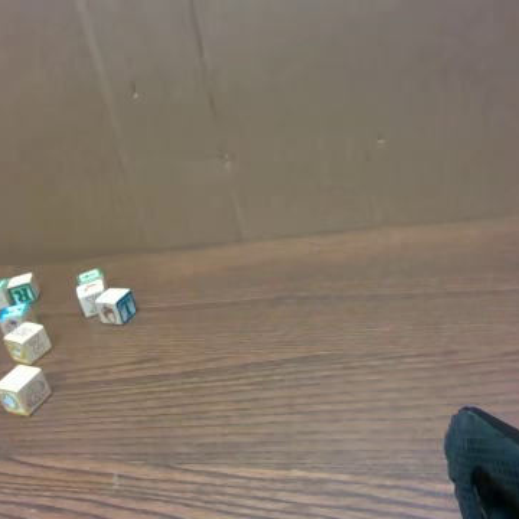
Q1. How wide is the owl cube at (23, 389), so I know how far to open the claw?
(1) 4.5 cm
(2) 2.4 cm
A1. 1

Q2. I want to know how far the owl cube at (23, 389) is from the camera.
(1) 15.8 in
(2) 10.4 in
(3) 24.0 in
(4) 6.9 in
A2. 1

